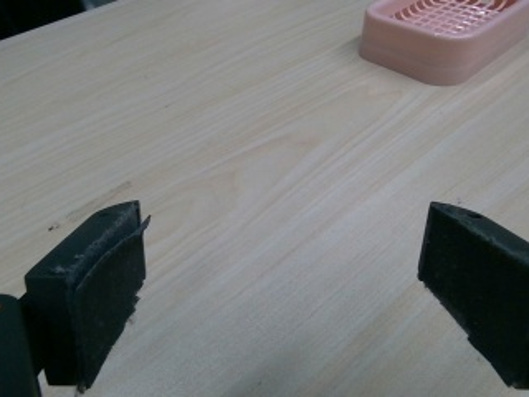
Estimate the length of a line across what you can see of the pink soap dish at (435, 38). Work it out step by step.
Real size ≈ 11.3 cm
Opposite edges: (361, 43), (514, 43)
Size in the image = 514 - 361 = 153 px
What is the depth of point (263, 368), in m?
0.14
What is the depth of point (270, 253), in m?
0.18
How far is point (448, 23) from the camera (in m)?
0.27
